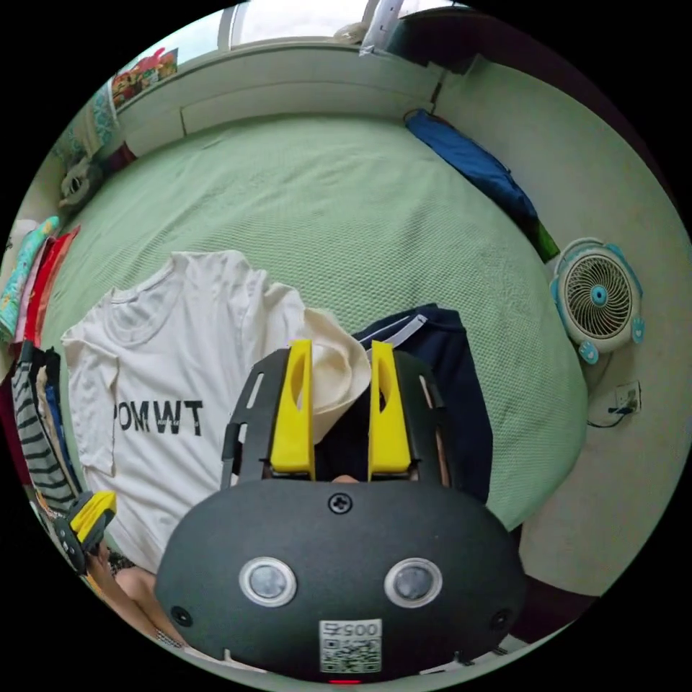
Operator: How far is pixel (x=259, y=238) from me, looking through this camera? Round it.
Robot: Somewhere near 28 cm.
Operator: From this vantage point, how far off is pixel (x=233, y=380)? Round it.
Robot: Roughly 22 cm.
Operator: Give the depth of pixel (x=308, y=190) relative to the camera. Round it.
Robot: About 34 cm from the camera.
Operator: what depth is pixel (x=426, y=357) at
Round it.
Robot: Its depth is about 21 cm.
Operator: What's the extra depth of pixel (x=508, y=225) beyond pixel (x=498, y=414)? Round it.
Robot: Close to 15 cm.
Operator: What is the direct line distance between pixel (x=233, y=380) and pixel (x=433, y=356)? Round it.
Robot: ~24 cm
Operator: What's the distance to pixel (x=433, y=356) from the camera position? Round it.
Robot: That's 22 cm.
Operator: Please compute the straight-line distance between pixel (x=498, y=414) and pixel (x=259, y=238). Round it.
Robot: Looks like 47 cm.
